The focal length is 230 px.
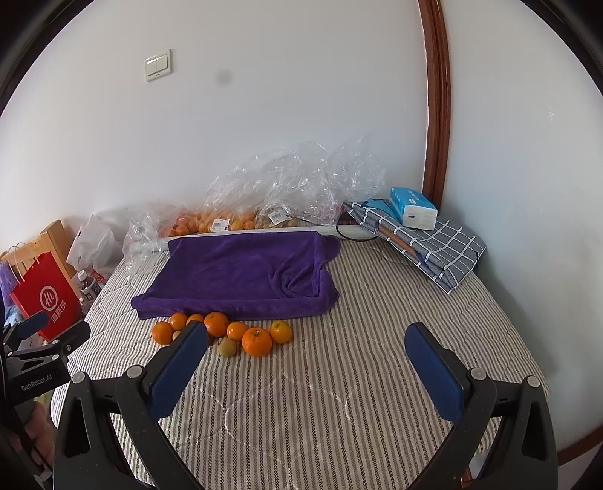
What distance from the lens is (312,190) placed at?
55.6 centimetres

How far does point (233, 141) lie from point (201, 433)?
65.2 cm

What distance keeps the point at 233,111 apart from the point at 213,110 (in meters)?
0.056

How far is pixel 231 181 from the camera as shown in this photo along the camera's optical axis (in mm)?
597

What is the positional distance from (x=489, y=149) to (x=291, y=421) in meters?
0.681

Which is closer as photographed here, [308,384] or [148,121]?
[308,384]

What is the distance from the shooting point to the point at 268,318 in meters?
0.366

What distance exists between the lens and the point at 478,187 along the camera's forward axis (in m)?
0.474

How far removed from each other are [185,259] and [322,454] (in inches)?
18.26

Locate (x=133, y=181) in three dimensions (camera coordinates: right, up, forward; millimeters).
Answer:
(-561, 243, 574)

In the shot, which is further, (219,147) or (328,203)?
(219,147)

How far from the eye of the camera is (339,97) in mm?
525

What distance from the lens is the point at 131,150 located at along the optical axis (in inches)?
20.40

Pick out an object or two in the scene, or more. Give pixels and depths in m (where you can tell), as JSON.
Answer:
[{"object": "folded checked cloth", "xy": [433, 245]}, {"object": "blue box", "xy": [413, 207], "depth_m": 0.490}]

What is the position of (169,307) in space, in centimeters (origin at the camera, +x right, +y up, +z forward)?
(-24.1, -9.1, 35.2)

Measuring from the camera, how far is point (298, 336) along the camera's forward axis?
33.8cm

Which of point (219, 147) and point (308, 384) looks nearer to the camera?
point (308, 384)

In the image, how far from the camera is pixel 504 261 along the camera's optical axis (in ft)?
1.345
